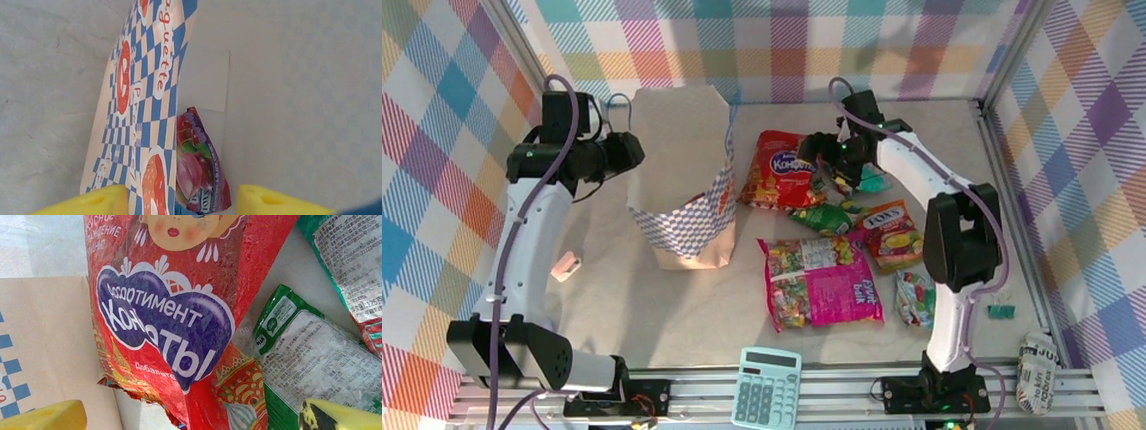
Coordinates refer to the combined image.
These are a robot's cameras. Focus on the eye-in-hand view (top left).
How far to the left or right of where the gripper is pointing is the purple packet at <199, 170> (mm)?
right: 22 millimeters
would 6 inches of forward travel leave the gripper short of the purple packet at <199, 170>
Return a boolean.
true
